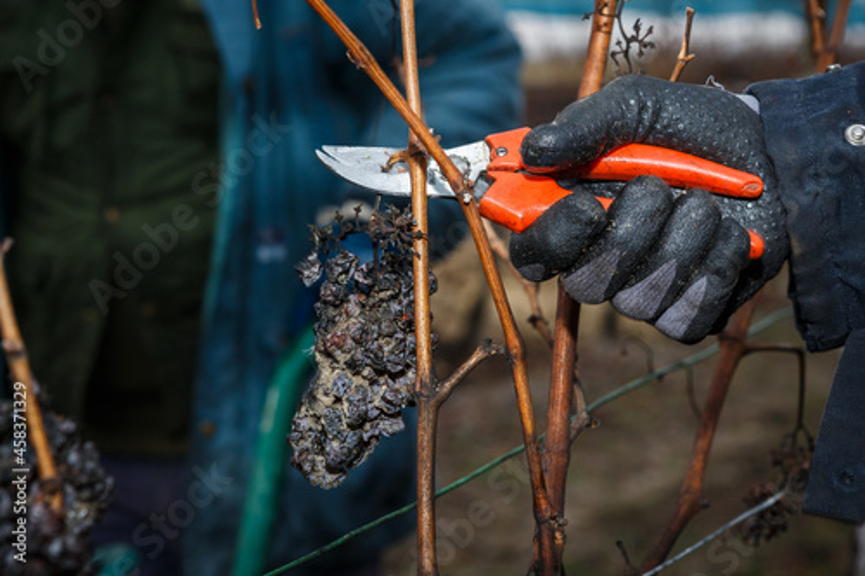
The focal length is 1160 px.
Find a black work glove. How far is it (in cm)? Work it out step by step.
Pixel: (653, 217)
Edges: (570, 106), (736, 307)
Size in pixels = √((736 − 570)² + (307 − 106)²) = 261 px
Actual size ≈ 11.7 cm
Distance = focal length × actual size / size in pixels = 1160 × 11.7 / 261 = 52.0 cm
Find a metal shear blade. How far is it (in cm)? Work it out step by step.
Pixel: (398, 172)
Edges: (322, 163), (485, 168)
Size in pixels = √((485 − 322)² + (168 − 163)²) = 163 px
Actual size ≈ 7.5 cm
Distance = focal length × actual size / size in pixels = 1160 × 7.5 / 163 = 53.4 cm
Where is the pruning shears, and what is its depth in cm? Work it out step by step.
Pixel: (533, 187)
Edges: (315, 153), (762, 184)
Size in pixels = √((762 − 315)² + (184 − 153)²) = 448 px
Actual size ≈ 20.8 cm
Distance = focal length × actual size / size in pixels = 1160 × 20.8 / 448 = 53.9 cm
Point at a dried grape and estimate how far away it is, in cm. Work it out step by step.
Pixel: (358, 350)
Edges: (334, 485), (390, 208)
Size in pixels = √((390 − 334)² + (485 − 208)²) = 283 px
Actual size ≈ 12.3 cm
Distance = focal length × actual size / size in pixels = 1160 × 12.3 / 283 = 50.4 cm
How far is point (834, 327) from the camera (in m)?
0.575
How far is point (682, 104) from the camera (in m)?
0.543
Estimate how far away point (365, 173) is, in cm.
53.4
